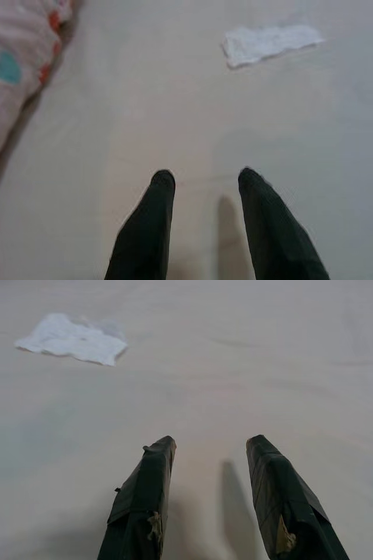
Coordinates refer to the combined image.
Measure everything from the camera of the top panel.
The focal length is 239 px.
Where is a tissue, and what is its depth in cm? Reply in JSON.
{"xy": [268, 43], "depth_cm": 23.2}
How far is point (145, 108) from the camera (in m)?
0.211
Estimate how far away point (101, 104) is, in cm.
22.9
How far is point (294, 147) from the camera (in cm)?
15.5
